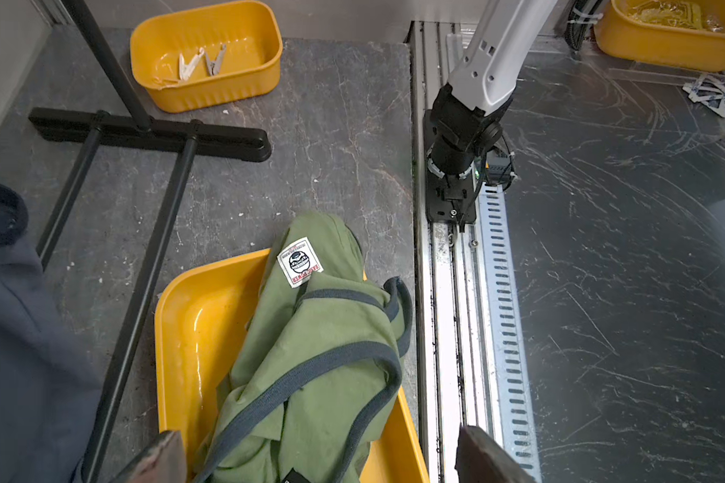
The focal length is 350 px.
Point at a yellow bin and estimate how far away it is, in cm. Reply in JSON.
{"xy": [240, 24], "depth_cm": 65.1}
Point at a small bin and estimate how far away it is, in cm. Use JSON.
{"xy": [703, 50], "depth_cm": 59.4}
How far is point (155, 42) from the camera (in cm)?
62.6
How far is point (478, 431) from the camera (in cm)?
9.0
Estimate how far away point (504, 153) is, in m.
0.572
